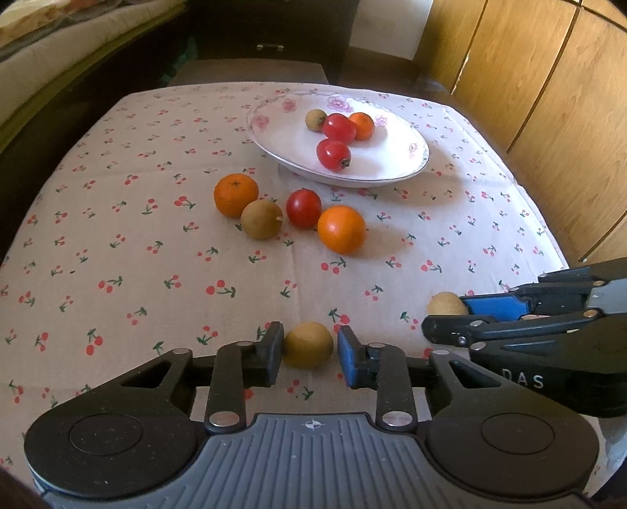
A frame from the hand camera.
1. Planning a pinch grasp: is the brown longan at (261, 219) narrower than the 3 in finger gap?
Yep
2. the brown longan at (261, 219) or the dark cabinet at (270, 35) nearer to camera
The brown longan
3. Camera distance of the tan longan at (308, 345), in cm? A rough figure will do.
Approximately 14 cm
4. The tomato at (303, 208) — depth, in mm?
Approximately 210 mm
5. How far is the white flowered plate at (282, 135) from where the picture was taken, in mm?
Approximately 284 mm
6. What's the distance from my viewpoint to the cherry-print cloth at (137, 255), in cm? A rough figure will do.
Approximately 18 cm
